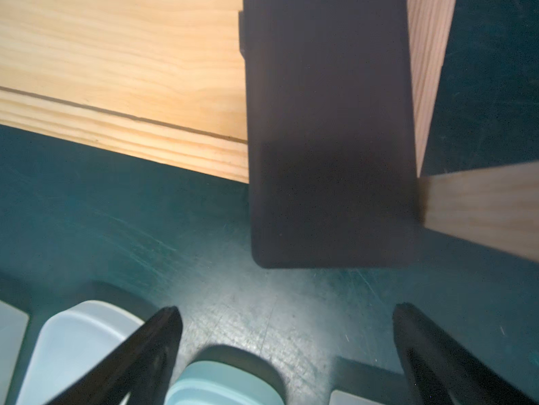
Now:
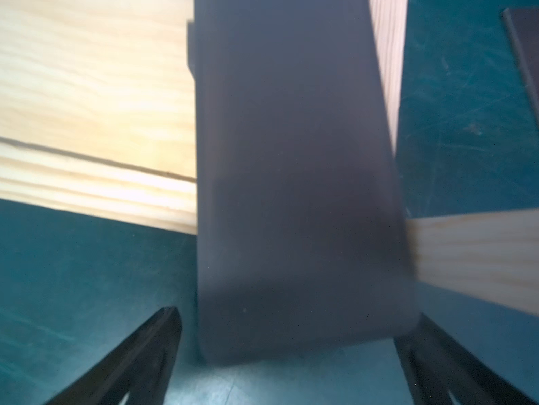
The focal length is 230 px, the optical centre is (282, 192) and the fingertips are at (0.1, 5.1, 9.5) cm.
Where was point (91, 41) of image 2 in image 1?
[173, 34]
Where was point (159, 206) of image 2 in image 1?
[224, 161]
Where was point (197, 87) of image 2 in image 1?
[247, 66]
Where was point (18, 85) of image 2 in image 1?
[130, 75]
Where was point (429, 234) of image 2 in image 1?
[436, 188]
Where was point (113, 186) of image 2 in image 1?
[192, 146]
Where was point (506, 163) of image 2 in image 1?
out of view
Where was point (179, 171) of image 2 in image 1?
[237, 136]
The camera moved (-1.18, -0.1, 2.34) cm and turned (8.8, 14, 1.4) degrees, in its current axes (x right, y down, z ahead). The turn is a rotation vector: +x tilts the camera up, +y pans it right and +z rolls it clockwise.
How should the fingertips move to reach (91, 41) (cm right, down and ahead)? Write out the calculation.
Match in image 1: (173, 34)
Lens distortion: small, but non-square pixels can throw off triangulation
Depth ≈ 11.1 cm
Right of the camera ≈ -9.3 cm
Down from the camera ≈ -6.8 cm
From the fingertips = (right, down, depth) - fingertips = (-9.3, -6.8, 11.1) - (0.1, 5.1, 9.5) = (-9.4, -11.9, 1.6) cm
Is that point where the fingertips would close? no
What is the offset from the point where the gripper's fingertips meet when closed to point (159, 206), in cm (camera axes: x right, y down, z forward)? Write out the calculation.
Match in image 1: (224, 161)
Lens distortion: small
Corrected for the turn = (224, 161) rotated by (-8.8, -14, -1.4) degrees = (159, 198)
Shift in y = 198 - 206 = -8 px, too small to triangulate
Depth ≈ 10.7 cm
Right of the camera = (x - centre x) × depth / focal length = (159 - 282) × 10.7 / 230 = -5.7 cm
Down from the camera = (y - centre y) × depth / focal length = (206 - 192) × 10.7 / 230 = 0.7 cm
From the fingertips = (right, down, depth) - fingertips = (-5.7, 0.7, 10.7) - (0.1, 5.1, 9.5) = (-5.8, -4.4, 1.2) cm
Is that point where the fingertips would close? no
